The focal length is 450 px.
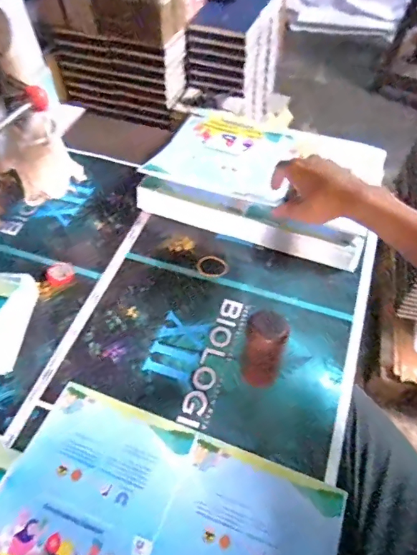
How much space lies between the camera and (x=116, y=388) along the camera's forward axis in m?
0.491

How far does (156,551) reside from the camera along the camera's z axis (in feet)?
1.303

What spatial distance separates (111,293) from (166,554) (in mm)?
295

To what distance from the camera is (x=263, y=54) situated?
5.906ft

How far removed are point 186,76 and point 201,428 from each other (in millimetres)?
1471

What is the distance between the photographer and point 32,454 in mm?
447

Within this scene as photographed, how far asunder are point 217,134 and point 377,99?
2.273 meters

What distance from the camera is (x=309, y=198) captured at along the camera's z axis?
19.40 inches

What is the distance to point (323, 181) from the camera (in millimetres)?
472

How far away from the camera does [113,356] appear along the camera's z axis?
1.685 feet

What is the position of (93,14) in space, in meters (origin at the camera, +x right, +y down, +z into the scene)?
(-0.381, -0.873, 1.494)

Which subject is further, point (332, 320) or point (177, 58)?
point (177, 58)

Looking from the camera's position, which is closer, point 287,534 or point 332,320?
point 287,534

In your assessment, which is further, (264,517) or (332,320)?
(332,320)

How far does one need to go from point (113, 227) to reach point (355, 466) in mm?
459

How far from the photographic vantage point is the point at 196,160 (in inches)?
25.65

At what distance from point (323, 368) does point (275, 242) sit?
0.603 ft

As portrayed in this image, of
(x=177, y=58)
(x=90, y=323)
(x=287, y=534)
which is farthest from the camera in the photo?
(x=177, y=58)

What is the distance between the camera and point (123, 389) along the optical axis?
1.608 feet

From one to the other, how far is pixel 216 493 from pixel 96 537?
11.5cm

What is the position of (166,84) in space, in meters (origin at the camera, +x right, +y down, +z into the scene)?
(-0.145, -0.657, 1.534)

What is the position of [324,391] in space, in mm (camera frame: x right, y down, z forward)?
(127, 126, 491)

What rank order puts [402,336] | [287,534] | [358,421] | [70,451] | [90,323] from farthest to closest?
[402,336], [358,421], [90,323], [70,451], [287,534]
